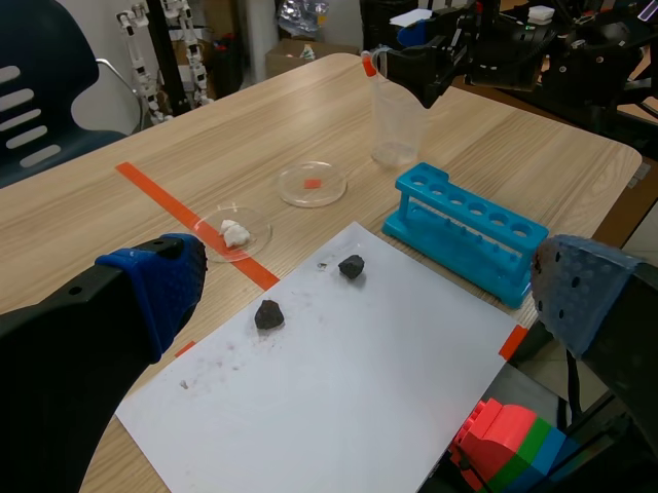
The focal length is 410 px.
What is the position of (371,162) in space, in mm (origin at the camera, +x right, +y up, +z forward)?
(55, 129, 570)

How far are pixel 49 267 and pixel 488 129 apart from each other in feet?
2.06

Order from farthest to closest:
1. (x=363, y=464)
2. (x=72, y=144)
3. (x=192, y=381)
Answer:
(x=72, y=144) → (x=192, y=381) → (x=363, y=464)

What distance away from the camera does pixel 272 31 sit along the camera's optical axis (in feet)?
8.02

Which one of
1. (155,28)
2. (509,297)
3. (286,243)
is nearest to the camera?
(509,297)

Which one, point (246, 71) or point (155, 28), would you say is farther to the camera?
point (246, 71)

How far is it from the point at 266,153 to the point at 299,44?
89.25 inches

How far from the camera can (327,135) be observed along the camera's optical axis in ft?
2.04

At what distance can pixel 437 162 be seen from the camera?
57.2 centimetres

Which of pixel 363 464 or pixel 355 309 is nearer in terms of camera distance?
pixel 363 464

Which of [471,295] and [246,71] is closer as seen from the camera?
[471,295]

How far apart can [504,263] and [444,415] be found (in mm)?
173

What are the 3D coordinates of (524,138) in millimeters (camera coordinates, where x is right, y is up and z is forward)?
(299, 180, 624)

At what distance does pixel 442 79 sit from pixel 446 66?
0.042 ft

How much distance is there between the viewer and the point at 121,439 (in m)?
0.30

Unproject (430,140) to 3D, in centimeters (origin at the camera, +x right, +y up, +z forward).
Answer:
(14.9, 17.4, 61.6)

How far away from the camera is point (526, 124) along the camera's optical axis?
65.4 cm

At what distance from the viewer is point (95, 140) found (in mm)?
1155

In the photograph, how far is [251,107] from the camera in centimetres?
68.5

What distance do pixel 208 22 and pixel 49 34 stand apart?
1672mm

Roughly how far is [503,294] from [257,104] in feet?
1.70

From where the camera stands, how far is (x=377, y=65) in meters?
0.41

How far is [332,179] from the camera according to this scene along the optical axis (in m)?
0.54
